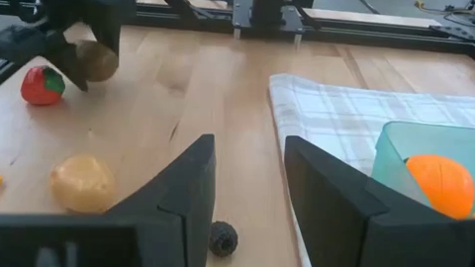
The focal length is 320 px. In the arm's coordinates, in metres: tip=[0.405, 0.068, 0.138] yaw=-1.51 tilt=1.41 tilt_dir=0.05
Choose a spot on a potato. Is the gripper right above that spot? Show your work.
Potato: at (82, 178)
Going straight down, the gripper lands: below the image
Gap right in the image ≈ -0.103 m
Gap up in the image ≈ 0.094 m
Image right, in the arm's axes = (cos(yaw), sin(yaw)) = (cos(-1.51), sin(-1.51)) = (0.061, -0.998)
Image up, in the arm's axes = (-sin(yaw), cos(yaw)) = (0.998, 0.061)
Move = gap right * image right + gap up * image up = -0.103 * (0.061, -0.998) + 0.094 * (0.998, 0.061) = (0.088, 0.109) m
New position = tip + move = (0.405, 0.068) + (0.088, 0.109) = (0.493, 0.177) m
Length of the move = sqrt(0.088^2 + 0.109^2) = 0.140 m
Lined up (within 0.02 m)? 0.140 >= 0.02, so no
